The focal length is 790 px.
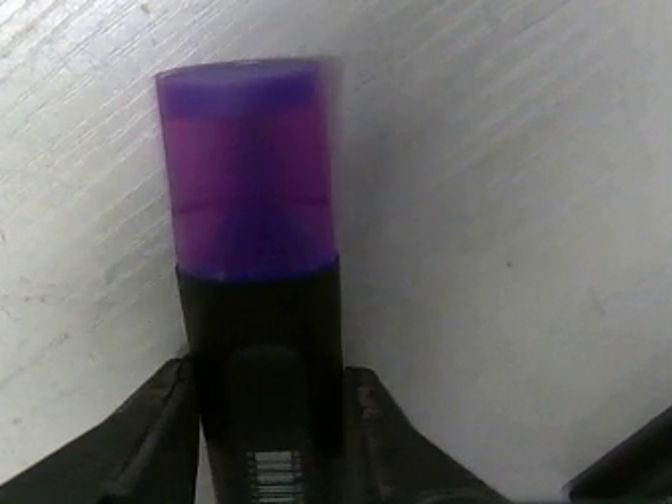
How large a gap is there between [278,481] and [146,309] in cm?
3.9

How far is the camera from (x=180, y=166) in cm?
12.1

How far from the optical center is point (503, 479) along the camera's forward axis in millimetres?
165

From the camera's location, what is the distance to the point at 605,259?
14.9cm

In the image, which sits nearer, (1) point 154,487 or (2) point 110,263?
(1) point 154,487

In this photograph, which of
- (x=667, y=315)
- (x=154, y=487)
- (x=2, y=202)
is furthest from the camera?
(x=667, y=315)

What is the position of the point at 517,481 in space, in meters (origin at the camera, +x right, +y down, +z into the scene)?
(0.038, 0.049, 0.165)

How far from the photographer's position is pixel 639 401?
0.161m

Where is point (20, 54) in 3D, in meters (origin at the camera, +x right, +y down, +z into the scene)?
(-0.050, -0.031, 0.124)

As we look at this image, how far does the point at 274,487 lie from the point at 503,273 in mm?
58

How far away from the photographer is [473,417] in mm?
158

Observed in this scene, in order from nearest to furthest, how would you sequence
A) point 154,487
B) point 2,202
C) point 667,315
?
1. point 154,487
2. point 2,202
3. point 667,315

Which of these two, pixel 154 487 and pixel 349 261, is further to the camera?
pixel 349 261

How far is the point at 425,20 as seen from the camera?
0.129 metres

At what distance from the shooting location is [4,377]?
0.143 meters

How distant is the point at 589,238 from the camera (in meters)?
0.146

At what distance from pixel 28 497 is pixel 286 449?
6.2 centimetres

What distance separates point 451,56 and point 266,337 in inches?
2.19

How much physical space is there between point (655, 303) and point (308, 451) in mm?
73

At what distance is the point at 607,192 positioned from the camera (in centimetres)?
14.4

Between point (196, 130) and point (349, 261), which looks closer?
point (196, 130)

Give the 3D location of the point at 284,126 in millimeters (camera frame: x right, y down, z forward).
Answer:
(-8, -19, 117)

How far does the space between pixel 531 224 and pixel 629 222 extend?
18 millimetres
